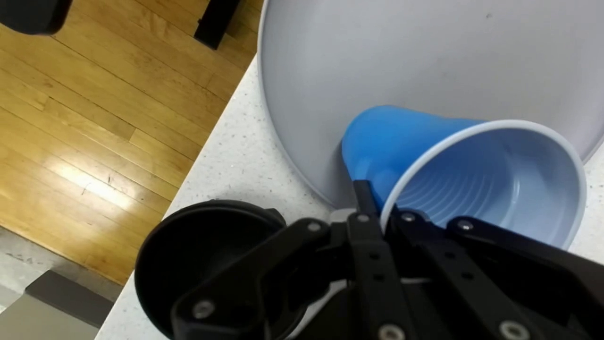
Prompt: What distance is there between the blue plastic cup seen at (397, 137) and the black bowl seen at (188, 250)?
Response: 17.6 centimeters

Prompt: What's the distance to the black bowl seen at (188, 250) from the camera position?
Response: 25.6 centimeters

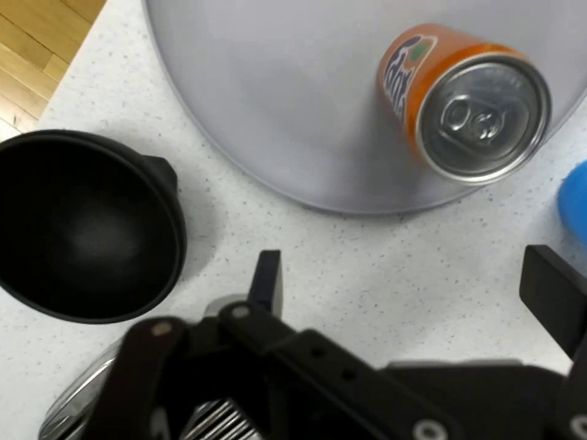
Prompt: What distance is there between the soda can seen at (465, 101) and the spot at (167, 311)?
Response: 27.3 centimeters

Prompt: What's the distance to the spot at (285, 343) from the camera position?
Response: 9.7 centimeters

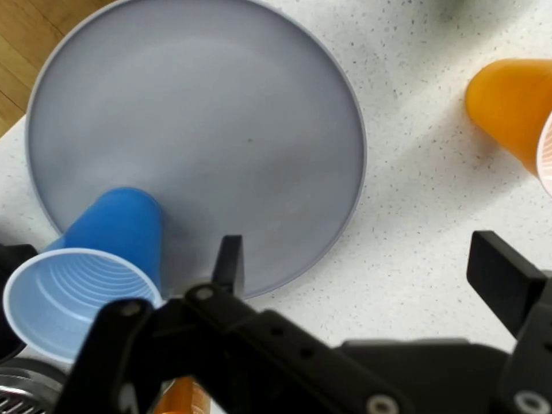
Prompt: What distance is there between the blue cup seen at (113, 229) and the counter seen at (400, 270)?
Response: 27.5 centimeters

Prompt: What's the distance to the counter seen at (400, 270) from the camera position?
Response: 41.6 centimeters

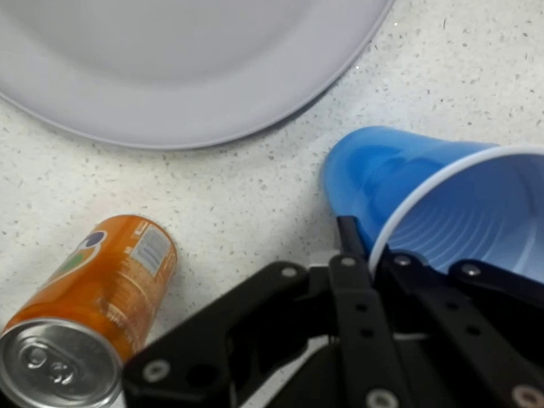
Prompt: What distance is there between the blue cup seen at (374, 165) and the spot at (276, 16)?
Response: 9.8 centimeters

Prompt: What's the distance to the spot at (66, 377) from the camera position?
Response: 16.8 centimeters

